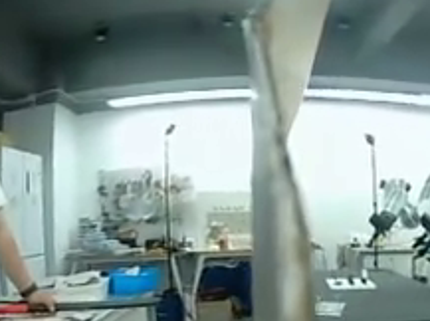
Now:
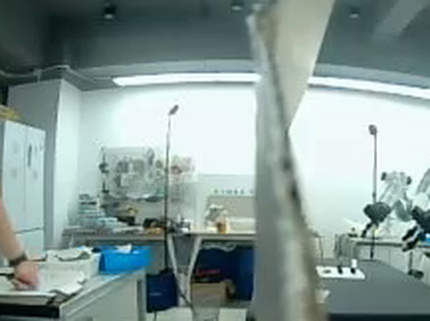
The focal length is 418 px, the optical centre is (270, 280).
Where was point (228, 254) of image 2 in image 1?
[232, 271]
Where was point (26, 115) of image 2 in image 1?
[22, 141]
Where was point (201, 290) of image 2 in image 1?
[207, 308]
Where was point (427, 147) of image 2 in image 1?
[424, 153]
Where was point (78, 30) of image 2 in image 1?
[70, 53]
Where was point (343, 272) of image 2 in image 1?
[354, 283]
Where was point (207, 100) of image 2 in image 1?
[202, 117]
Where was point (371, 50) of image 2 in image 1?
[363, 60]
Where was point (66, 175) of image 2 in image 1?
[65, 199]
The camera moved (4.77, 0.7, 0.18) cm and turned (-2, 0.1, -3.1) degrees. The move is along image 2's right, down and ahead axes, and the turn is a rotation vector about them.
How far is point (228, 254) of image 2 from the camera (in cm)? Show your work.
Same point in image 1: (232, 271)
Lens distortion: small
Corrected for the turn = (232, 271) rotated by (2, -0.1, 3.1) degrees = (232, 254)
Shift in x = 232 - 228 = 4 px, too small to triangulate
Estimated depth ≈ 422.6 cm
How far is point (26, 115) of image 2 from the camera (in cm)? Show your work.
Same point in image 1: (22, 141)
Lens distortion: too large to triangulate
Estimated depth ≈ 368.7 cm
